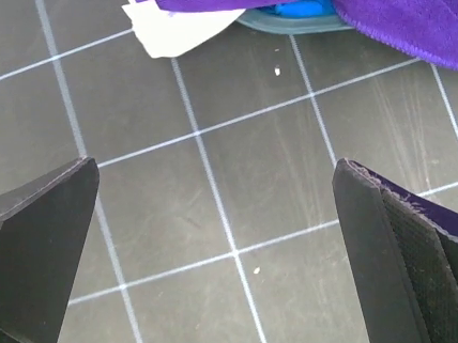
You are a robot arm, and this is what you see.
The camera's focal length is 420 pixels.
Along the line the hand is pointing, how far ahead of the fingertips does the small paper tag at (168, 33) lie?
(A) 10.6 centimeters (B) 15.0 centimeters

B

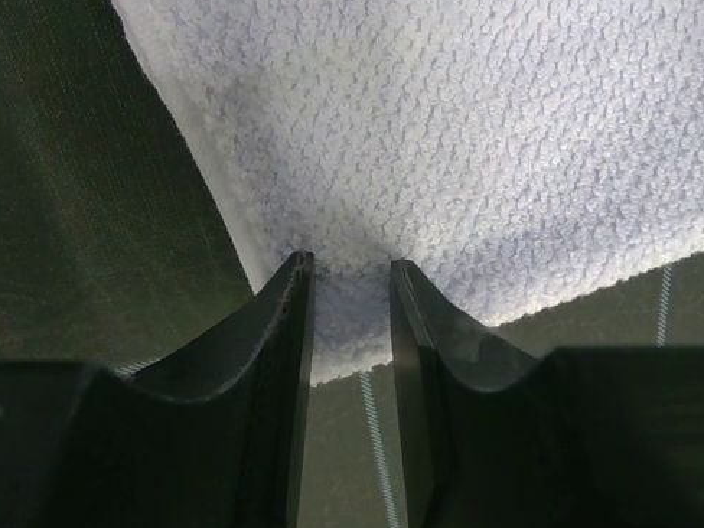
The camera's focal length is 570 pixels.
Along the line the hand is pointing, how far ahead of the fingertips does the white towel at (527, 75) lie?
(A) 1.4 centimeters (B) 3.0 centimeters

B

